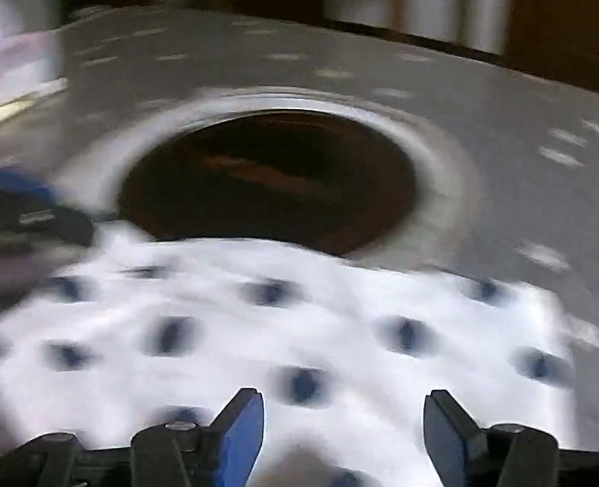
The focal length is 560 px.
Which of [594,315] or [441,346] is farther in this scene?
[594,315]

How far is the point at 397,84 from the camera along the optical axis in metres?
0.558

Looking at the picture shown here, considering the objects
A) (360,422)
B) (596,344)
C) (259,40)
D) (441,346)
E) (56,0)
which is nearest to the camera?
(360,422)

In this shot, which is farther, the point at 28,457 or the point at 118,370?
the point at 118,370

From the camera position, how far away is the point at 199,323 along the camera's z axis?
24.6 centimetres

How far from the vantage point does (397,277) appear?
269mm

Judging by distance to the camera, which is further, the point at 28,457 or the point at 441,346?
the point at 441,346

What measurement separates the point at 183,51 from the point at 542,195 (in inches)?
18.59

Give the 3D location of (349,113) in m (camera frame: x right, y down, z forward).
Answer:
(0.045, -0.119, 0.505)

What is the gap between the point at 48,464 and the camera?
0.256 ft

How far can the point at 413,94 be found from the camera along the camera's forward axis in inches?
21.07

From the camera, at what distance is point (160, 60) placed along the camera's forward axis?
25.47 inches

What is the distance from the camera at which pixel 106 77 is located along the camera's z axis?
60.9 cm

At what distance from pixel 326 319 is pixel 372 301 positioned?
0.082 feet

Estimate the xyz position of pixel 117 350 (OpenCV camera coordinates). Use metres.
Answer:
(-0.080, 0.046, 0.233)

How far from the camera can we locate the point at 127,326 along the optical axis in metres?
0.242

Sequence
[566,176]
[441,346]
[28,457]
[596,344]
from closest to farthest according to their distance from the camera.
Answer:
[28,457] → [441,346] → [596,344] → [566,176]

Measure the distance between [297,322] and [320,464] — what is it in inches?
2.68

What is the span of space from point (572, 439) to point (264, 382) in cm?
14.5

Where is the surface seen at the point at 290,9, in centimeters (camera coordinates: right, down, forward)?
(-6.0, -119.1, 269.2)

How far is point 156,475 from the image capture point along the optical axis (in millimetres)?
79

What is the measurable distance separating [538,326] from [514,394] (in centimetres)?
4.5

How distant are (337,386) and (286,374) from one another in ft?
0.071
